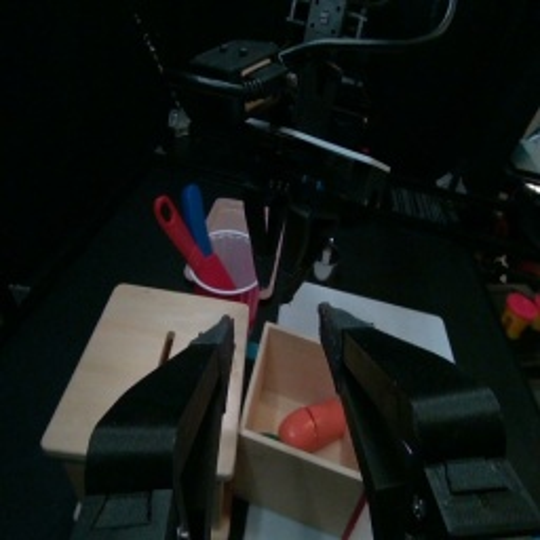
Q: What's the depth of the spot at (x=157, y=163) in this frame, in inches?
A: It's 27.5 inches away.
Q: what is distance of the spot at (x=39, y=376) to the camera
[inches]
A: I'd estimate 14.9 inches.
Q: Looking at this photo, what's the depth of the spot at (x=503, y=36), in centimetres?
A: Depth: 61.5 centimetres.
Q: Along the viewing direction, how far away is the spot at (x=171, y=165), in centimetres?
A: Close to 69.9 centimetres.
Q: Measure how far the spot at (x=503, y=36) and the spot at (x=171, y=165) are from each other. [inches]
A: I get 26.4 inches.
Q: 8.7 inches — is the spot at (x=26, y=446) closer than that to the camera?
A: nope
